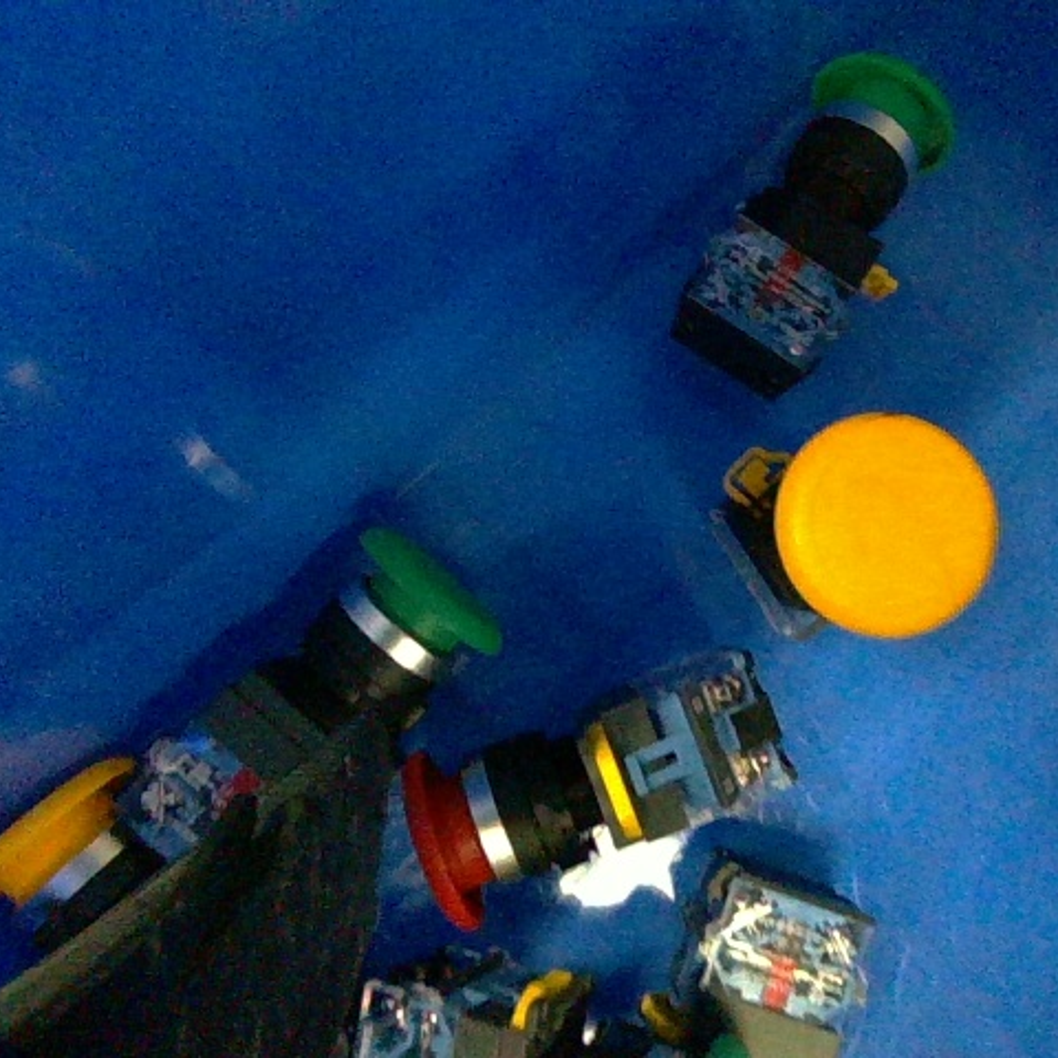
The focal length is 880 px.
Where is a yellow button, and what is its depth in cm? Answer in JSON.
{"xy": [884, 523], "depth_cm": 14.4}
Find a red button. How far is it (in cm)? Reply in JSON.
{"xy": [525, 812], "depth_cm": 17.4}
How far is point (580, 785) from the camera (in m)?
0.178
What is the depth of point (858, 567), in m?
0.142
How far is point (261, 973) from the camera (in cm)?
7.4
